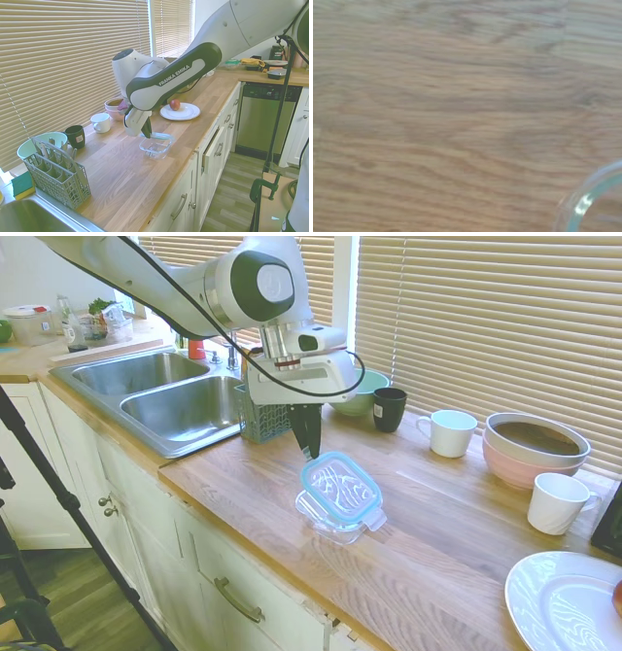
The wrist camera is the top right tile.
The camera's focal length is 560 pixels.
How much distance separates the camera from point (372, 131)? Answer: ~24.6 cm
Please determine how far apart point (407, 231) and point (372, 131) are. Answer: ~4.6 cm
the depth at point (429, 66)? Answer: ~25.2 cm
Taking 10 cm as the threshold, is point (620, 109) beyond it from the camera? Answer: yes
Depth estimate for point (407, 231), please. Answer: ~24.5 cm
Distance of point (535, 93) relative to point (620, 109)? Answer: ~4.3 cm
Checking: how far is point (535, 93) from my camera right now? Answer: ~25.9 cm
